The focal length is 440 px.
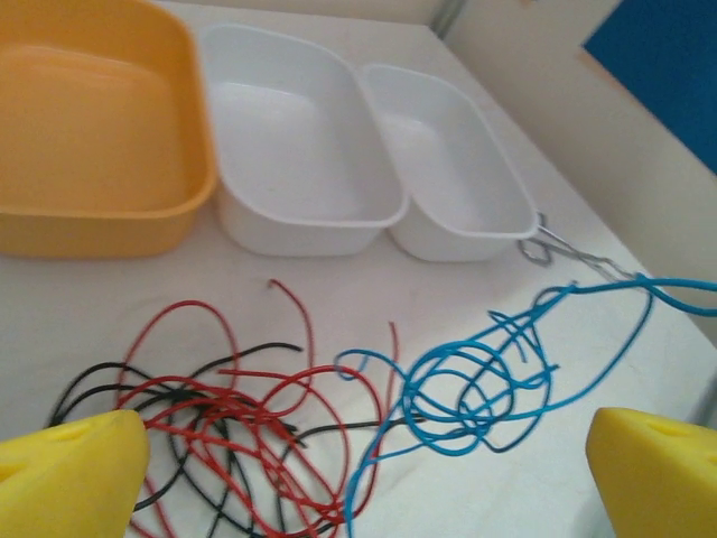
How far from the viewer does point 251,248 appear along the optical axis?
0.355 meters

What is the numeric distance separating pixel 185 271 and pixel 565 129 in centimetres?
66.0

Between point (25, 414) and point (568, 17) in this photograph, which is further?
point (568, 17)

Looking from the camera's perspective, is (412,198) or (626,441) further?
(412,198)

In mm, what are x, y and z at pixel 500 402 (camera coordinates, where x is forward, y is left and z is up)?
(387, -124, -119)

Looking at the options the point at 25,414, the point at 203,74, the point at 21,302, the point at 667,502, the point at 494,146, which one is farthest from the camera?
the point at 494,146

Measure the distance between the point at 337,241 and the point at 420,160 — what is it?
22.7cm

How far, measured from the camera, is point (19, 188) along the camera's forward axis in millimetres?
307

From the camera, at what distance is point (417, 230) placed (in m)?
0.403

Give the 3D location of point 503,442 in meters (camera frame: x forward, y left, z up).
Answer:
(0.366, -0.121, -0.145)

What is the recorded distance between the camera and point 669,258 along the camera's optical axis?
26.41 inches

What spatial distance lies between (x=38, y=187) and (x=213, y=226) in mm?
123

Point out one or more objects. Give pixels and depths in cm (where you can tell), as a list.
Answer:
- orange tray (101, 224): 26.3 cm
- table (504, 493): 34.0 cm
- blue cable (471, 387)

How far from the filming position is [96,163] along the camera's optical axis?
344 millimetres

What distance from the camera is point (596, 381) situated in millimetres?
452

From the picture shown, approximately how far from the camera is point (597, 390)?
45.0 cm

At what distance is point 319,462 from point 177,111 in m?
0.328

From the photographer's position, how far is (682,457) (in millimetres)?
69
